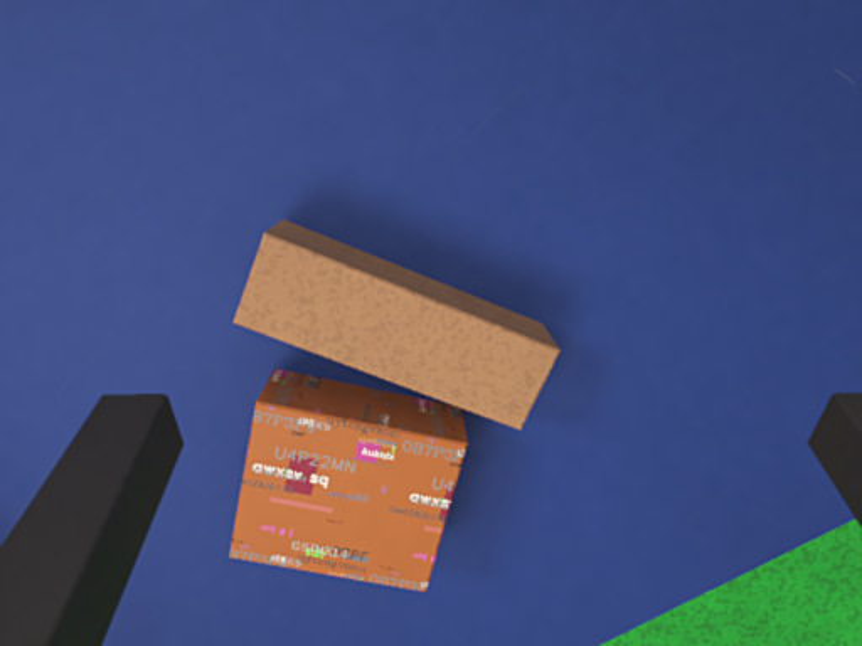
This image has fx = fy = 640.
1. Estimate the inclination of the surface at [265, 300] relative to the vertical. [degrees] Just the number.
90
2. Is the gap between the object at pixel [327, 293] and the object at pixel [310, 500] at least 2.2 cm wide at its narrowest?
No.
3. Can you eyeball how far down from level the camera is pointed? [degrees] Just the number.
73
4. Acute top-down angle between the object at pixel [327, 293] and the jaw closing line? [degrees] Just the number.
23
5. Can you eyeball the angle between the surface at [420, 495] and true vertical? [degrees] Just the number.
90
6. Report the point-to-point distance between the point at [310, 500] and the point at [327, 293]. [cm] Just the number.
7.6
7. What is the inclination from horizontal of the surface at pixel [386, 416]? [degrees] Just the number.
90
